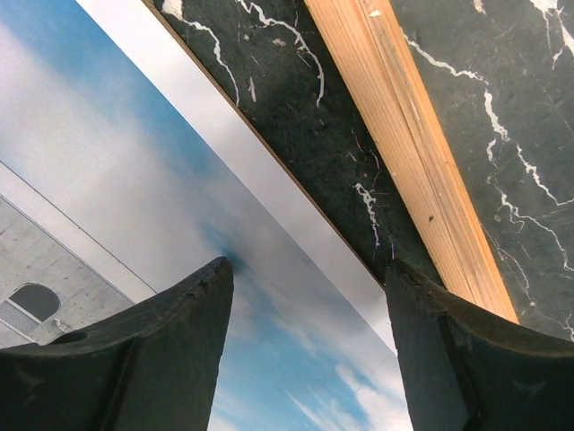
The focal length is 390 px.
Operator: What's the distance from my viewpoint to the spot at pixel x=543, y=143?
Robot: Roughly 0.122 meters from the viewpoint.
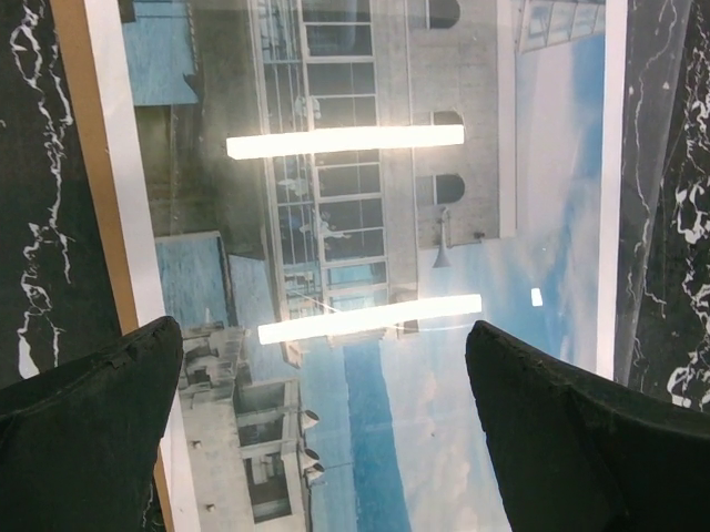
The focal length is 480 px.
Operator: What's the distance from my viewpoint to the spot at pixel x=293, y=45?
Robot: Roughly 0.245 meters from the viewpoint.
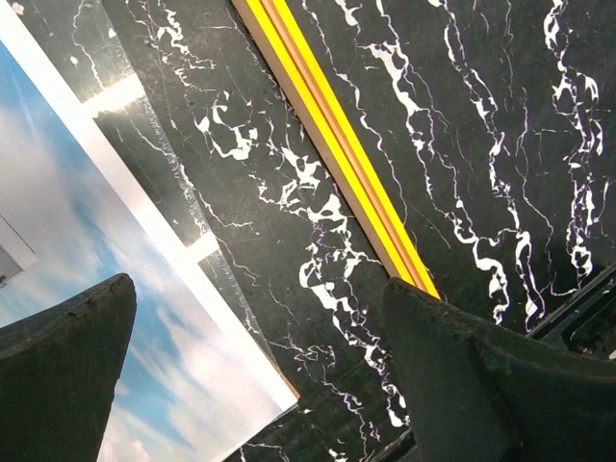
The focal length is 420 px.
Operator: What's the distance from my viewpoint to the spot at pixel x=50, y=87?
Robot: Roughly 0.220 meters from the viewpoint.
